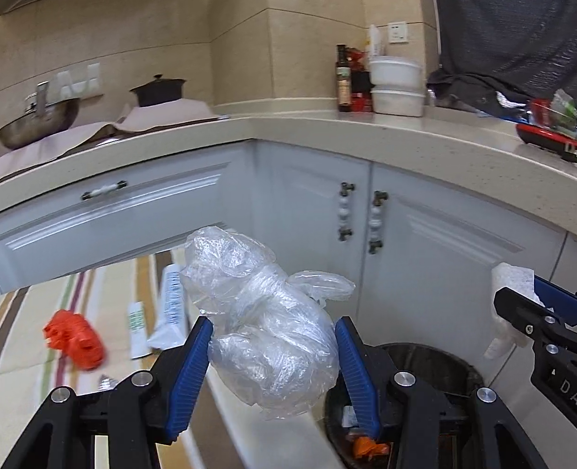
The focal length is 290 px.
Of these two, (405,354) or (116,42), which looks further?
(116,42)

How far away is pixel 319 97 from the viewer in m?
0.915

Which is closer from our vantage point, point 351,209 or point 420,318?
point 420,318

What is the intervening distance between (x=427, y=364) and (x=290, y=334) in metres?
0.456

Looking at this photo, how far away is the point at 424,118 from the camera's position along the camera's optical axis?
0.836 m

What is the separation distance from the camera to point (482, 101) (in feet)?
2.129

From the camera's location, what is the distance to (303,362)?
0.326 ft

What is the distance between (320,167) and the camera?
0.587 meters

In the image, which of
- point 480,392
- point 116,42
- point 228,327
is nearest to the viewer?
point 480,392

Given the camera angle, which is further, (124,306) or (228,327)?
(124,306)

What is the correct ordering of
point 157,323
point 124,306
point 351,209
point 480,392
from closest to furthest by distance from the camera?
point 480,392 → point 157,323 → point 124,306 → point 351,209

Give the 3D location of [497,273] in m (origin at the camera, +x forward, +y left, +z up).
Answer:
(0.159, -0.143, -0.024)

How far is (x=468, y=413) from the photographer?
60 millimetres

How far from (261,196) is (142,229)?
0.344m

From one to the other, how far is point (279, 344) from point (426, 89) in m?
0.992

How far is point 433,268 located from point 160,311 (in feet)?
1.328

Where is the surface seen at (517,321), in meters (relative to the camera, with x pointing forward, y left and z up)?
(0.117, -0.128, -0.045)

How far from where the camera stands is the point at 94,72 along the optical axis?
2.519ft

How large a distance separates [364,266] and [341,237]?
0.076 m

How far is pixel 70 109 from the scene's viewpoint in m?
0.623

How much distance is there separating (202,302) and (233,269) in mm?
20

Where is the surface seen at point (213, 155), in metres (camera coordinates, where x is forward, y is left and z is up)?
(0.713, 0.192, 0.208)

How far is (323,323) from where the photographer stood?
110 millimetres
